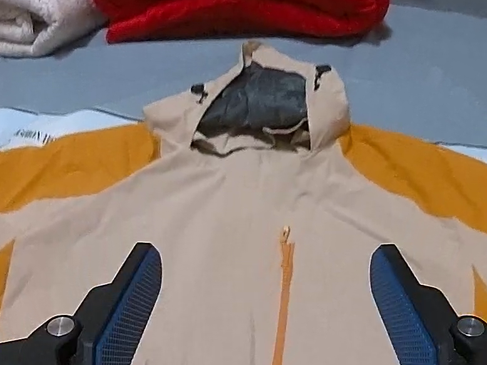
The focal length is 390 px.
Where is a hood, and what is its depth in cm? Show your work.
Pixel: (256, 104)
Edges: (158, 101), (344, 94)
Apparent size = sqrt((344 - 158)**2 + (101 - 94)**2) = 186 px
Actual size ~ 22.4 cm
Distance from the camera = focal length * actual size / apparent size = 390 * 22.4 / 186 = 47.0 cm
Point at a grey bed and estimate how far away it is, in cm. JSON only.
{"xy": [482, 79], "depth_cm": 58.8}
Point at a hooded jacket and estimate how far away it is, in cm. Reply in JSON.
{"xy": [238, 285], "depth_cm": 32.7}
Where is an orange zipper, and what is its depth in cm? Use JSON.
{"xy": [281, 304], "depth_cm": 31.1}
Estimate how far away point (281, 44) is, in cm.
70.2
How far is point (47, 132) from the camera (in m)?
0.533
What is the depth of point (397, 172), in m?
0.421
